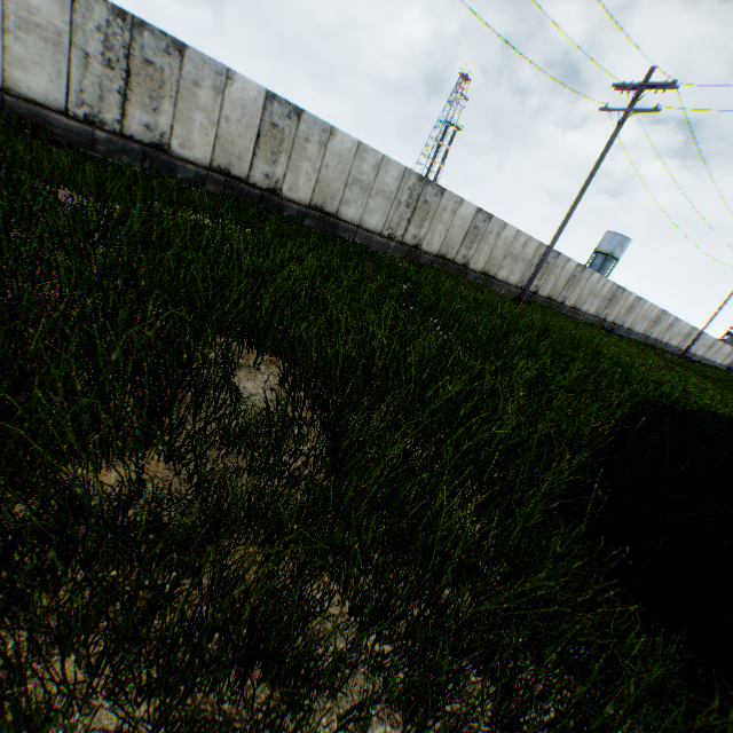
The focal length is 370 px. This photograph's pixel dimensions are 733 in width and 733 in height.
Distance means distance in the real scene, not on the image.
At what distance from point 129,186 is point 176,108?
5350 millimetres

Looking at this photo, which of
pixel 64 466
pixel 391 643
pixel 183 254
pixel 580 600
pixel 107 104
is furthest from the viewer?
pixel 107 104

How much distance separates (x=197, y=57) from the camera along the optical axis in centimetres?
1066

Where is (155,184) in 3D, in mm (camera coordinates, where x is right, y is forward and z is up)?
(-5058, 8773, 4346)

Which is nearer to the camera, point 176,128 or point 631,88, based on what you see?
point 176,128

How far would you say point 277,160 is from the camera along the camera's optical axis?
13.0 meters

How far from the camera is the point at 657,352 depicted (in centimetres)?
2903

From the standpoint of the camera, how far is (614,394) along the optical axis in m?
6.77

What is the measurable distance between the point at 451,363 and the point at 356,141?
12638 mm

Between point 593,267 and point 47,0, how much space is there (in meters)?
69.4

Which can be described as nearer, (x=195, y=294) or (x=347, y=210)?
(x=195, y=294)

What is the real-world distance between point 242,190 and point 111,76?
14.0ft

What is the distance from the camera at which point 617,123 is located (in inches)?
559

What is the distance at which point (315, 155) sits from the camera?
533 inches

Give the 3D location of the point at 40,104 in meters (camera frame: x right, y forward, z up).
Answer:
(-8.61, 9.68, 6.91)

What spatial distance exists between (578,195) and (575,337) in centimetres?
592

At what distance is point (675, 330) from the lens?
1583 inches

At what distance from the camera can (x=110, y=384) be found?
223cm

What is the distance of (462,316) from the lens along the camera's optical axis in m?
8.62

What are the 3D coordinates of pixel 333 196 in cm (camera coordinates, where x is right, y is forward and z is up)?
(-130, 1464, 679)

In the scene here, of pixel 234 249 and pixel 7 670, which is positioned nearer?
pixel 7 670

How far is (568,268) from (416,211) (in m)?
13.9

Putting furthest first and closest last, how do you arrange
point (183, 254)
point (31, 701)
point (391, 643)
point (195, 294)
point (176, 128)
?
point (176, 128) > point (183, 254) > point (195, 294) > point (391, 643) > point (31, 701)
